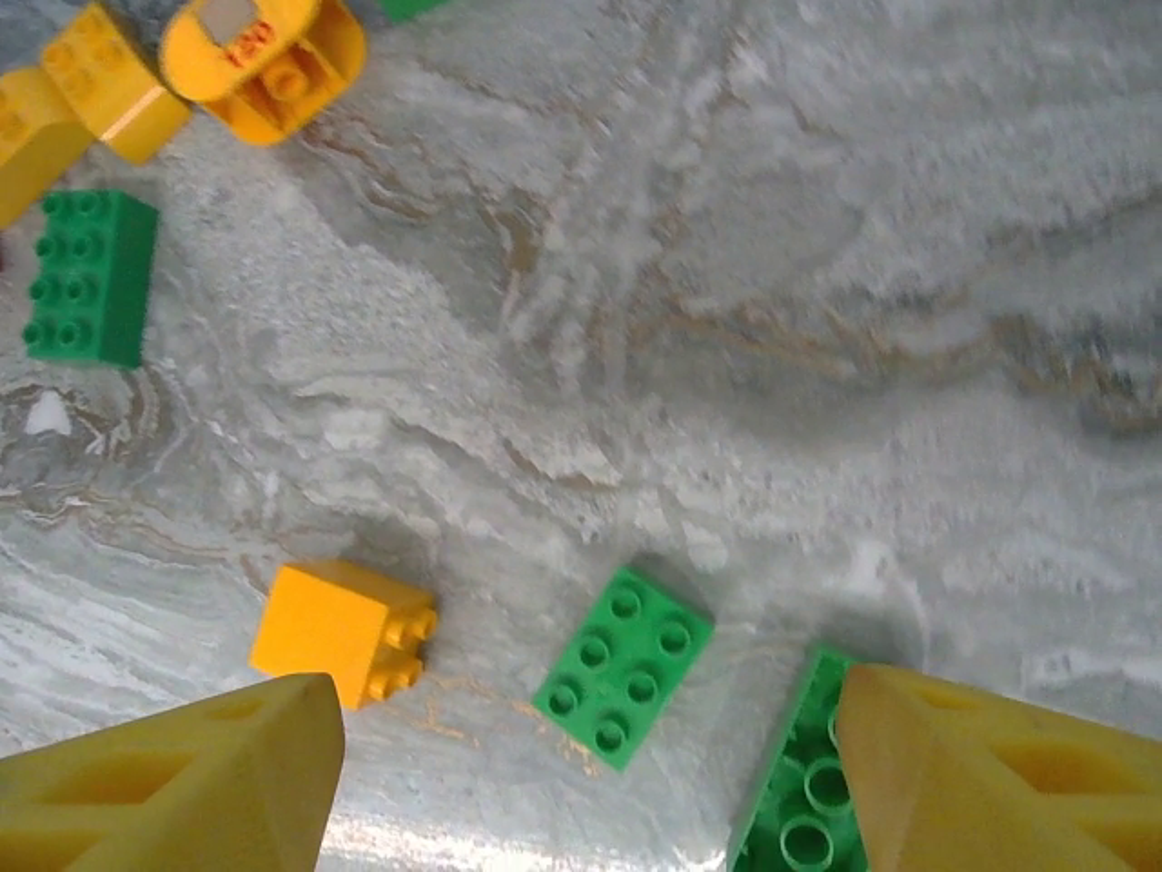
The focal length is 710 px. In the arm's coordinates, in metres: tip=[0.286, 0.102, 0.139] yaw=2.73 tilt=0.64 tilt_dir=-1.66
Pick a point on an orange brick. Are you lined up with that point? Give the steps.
Orange brick: at (340, 618)
Where the gripper would land if lowered vertically: (678, 625)
Offset right in the image ≈ -0.095 m
Offset up in the image ≈ 0.003 m
Image right, in the arm's axes = (cos(yaw), sin(yaw)) = (cos(2.73), sin(2.73)) = (-0.916, 0.400)
Image up, in the arm's axes = (-sin(yaw), cos(yaw)) = (-0.400, -0.916)
Move = offset right · image right + offset up · image up = -0.095 · (-0.916, 0.400) + 0.003 · (-0.400, -0.916) = (0.086, -0.041) m
Goal = tip + move = (0.286, 0.102) + (0.086, -0.041) = (0.372, 0.061) m
Distance to move = √(0.086² + (-0.041)²) = 0.095 m
Lined up (within 0.02 m)? 0.095 ≥ 0.02, so no
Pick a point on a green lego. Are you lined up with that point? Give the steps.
Green lego: at (640, 640)
Where the gripper would land if lowered vertically: (678, 625)
Offset right in the image ≈ -0.010 m
Offset up in the image ≈ -0.003 m
Image right, in the arm's axes = (cos(yaw), sin(yaw)) = (cos(2.73), sin(2.73)) = (-0.916, 0.400)
Image up, in the arm's axes = (-sin(yaw), cos(yaw)) = (-0.400, -0.916)
Move = offset right · image right + offset up · image up = -0.010 · (-0.916, 0.400) + (-0.003) · (-0.400, -0.916) = (0.010, -0.001) m
Goal = tip + move = (0.286, 0.102) + (0.010, -0.001) = (0.296, 0.101) m
Distance to move = √(0.010² + (-0.001)²) = 0.010 m
Lined up (within 0.02 m)? 0.010 < 0.02, so yes
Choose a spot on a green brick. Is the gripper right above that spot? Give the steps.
Green brick: at (796, 827)
Where the gripper would land if lowered vertically: (678, 625)
Offset right in the image ≈ 0.028 m
Offset up in the image ≈ -0.052 m
Image right, in the arm's axes = (cos(yaw), sin(yaw)) = (cos(2.73), sin(2.73)) = (-0.916, 0.400)
Image up, in the arm's axes = (-sin(yaw), cos(yaw)) = (-0.400, -0.916)
Move = offset right · image right + offset up · image up = 0.028 · (-0.916, 0.400) + (-0.052) · (-0.400, -0.916) = (-0.005, 0.059) m
Goal = tip + move = (0.286, 0.102) + (-0.005, 0.059) = (0.281, 0.161) m
Distance to move = √((-0.005)² + 0.059²) = 0.059 m
Lined up (within 0.02 m)? 0.059 ≥ 0.02, so no
